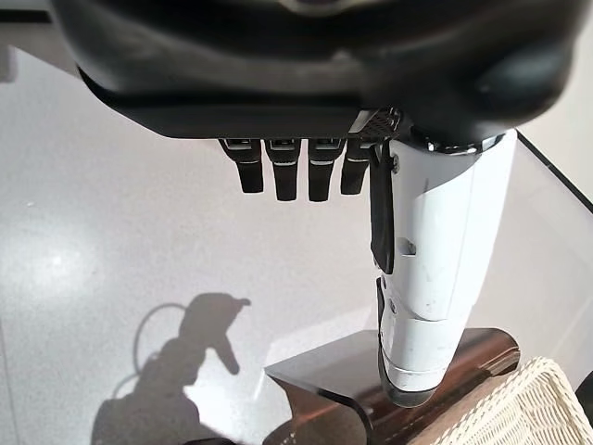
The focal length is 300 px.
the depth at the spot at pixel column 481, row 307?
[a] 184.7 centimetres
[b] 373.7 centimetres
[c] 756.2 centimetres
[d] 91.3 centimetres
d
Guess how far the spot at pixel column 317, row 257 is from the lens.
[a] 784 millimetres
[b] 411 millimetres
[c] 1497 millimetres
a
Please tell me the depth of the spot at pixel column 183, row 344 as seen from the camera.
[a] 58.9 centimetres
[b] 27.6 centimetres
a
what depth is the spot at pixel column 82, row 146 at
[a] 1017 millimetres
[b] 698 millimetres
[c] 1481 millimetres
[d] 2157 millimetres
b
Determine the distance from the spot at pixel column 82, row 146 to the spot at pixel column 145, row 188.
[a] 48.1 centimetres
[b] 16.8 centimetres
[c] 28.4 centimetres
b
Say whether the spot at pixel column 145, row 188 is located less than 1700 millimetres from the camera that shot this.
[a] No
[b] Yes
b
